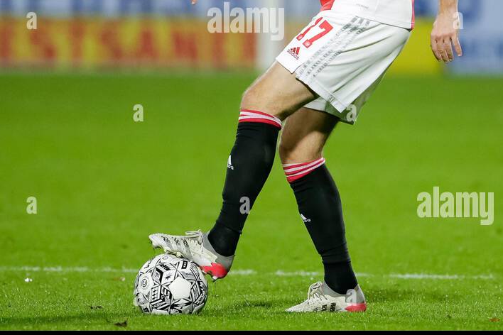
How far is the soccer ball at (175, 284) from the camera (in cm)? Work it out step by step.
Opposite edges: (133, 285), (208, 285)
Real size ~ 28.9 cm
Size in the image = 208 - 133 = 75 px
Focal length ~ 1400 px
Distance from the camera = focal length * real size / size in the image = 1400 * 28.9 / 75 = 539.5 cm
